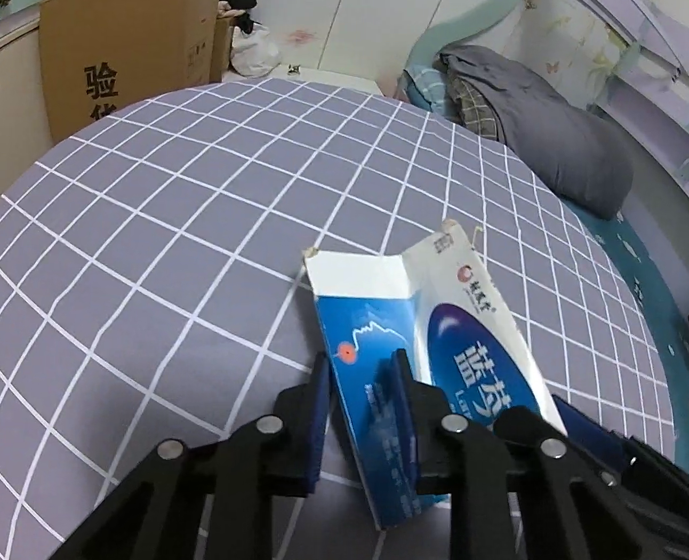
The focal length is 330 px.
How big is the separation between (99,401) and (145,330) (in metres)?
0.037

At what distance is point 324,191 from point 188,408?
146 millimetres

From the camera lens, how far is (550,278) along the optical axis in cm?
21.2

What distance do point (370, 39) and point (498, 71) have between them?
55.8 cm

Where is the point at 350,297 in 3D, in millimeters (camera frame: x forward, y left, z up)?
(129, -2, -7)

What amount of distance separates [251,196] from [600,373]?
0.255 m

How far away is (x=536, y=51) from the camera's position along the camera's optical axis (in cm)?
111.0

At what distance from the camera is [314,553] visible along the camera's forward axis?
0.085m

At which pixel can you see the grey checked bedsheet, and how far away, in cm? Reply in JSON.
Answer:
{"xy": [169, 222], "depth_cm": 15.5}

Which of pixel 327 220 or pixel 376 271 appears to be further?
pixel 327 220

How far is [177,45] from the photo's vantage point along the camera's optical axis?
535 mm

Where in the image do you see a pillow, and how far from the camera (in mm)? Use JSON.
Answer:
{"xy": [559, 147], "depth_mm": 860}

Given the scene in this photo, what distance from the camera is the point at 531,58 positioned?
1.146m

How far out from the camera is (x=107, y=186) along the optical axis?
157mm

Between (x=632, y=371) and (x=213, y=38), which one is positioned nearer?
(x=632, y=371)

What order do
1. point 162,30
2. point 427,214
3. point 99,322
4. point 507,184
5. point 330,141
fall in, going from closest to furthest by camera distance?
point 99,322 < point 427,214 < point 330,141 < point 507,184 < point 162,30

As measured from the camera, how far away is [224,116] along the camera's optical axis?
23.0 centimetres

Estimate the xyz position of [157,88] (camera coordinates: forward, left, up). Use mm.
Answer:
(608, 463, 465)

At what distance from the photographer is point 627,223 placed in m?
1.216

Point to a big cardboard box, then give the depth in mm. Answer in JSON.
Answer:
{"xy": [127, 62], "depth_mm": 521}
